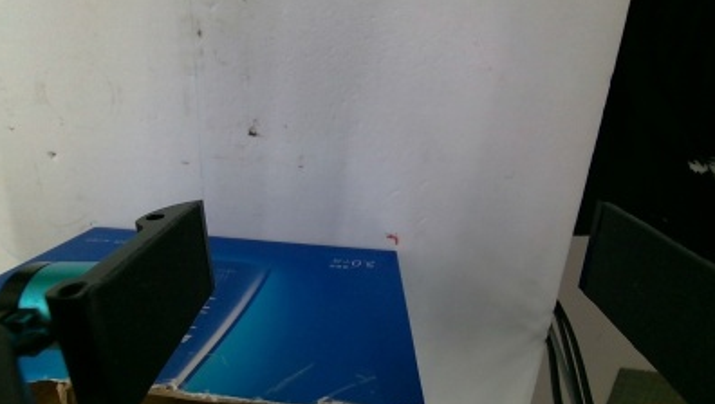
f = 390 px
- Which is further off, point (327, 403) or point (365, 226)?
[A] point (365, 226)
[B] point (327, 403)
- A
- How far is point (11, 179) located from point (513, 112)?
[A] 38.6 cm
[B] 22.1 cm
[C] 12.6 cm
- A
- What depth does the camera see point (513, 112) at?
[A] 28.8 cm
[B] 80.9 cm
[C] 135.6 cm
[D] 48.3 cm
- A
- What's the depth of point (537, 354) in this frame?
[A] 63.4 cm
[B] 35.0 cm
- B
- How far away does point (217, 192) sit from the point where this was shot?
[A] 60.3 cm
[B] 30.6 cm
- B
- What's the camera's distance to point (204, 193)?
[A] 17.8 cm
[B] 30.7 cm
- B
